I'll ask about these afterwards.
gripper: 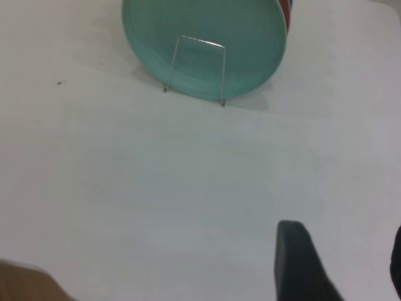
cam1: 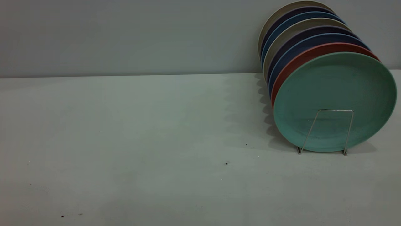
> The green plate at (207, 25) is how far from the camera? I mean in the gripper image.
about 50.6 cm
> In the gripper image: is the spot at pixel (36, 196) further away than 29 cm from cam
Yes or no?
yes
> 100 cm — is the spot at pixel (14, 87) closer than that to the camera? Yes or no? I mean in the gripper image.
yes
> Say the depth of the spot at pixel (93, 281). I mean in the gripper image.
about 40.1 cm
